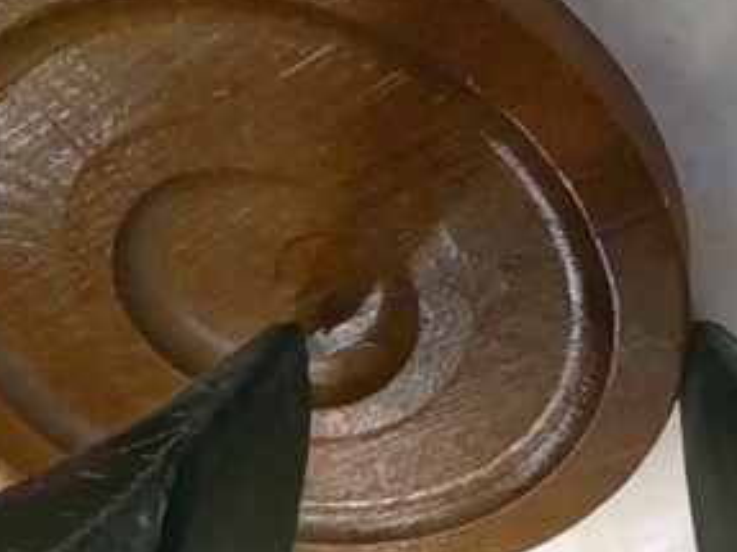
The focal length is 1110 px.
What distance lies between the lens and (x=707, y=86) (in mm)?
123

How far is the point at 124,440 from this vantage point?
0.11 m

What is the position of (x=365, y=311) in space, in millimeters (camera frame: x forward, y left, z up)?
(145, 0, -4)

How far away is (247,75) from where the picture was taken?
127 millimetres

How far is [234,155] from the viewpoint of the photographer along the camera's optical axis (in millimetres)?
134

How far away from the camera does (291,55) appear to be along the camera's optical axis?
124 mm

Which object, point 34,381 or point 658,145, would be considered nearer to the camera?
point 658,145

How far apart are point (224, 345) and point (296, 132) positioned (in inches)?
1.48

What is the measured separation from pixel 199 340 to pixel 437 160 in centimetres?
4.7

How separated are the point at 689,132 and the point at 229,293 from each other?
0.06 m

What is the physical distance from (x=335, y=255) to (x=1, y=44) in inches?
1.80

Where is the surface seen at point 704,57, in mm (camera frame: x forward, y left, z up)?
(121, -38, 25)

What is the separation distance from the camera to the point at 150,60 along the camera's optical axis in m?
0.13

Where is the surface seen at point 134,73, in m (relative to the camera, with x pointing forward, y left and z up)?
(0.131, 0.026, 0.024)

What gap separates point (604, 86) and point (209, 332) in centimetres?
6.5

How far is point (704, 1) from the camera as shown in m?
0.12

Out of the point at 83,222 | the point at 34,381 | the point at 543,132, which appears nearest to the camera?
the point at 543,132

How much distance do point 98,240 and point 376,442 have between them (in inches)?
1.82

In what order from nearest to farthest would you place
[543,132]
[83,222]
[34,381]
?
[543,132] < [83,222] < [34,381]

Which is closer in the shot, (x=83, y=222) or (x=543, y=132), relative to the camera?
(x=543, y=132)

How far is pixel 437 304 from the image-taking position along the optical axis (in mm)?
141

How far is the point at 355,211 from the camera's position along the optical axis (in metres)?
0.14
